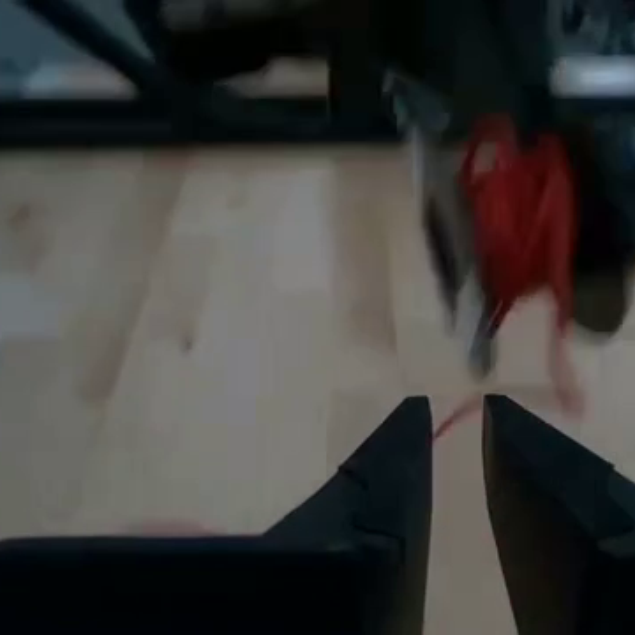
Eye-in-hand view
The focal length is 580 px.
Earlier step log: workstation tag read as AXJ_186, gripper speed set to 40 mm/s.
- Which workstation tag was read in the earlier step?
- AXJ_186
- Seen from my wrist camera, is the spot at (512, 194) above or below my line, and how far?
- up by 3.2 cm
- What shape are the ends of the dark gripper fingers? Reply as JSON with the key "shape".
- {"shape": "tapered"}
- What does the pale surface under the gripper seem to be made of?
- Light-coloured wood
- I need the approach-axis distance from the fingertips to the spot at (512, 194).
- 6.5 cm
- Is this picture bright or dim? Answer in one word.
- Dim
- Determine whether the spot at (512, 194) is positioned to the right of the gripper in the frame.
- yes
